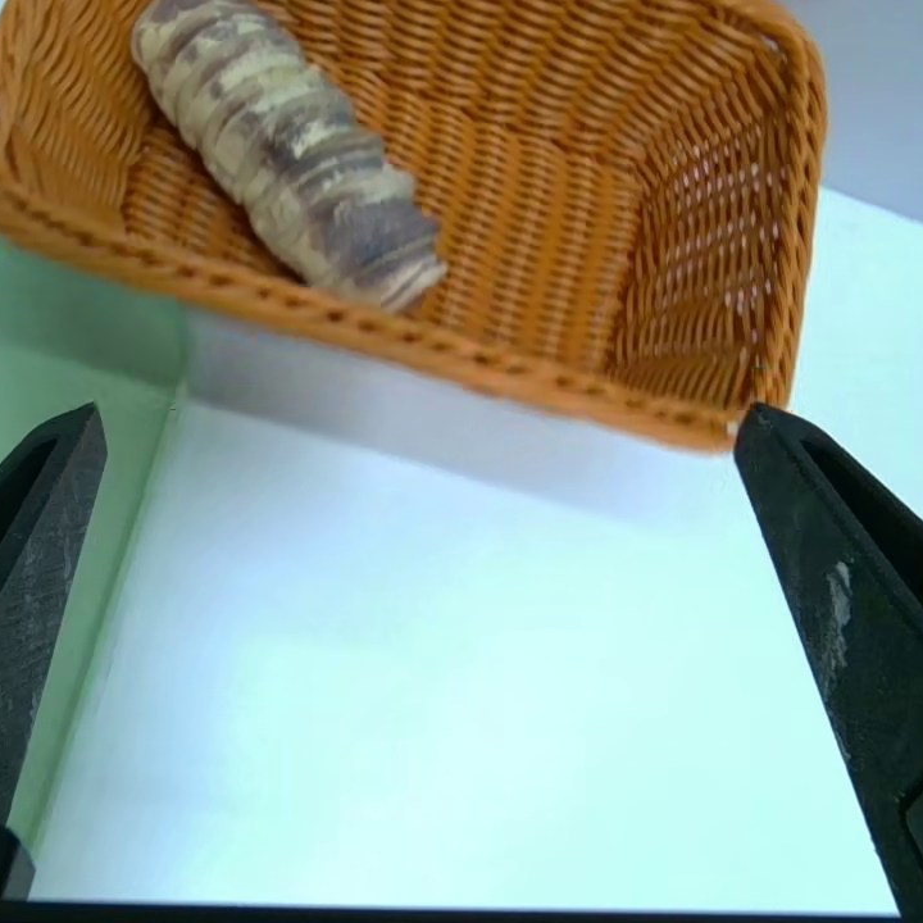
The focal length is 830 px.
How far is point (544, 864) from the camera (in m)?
0.328
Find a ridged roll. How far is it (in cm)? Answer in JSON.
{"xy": [301, 155], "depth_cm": 31.2}
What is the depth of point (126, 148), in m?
0.344
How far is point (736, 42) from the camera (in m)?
0.335
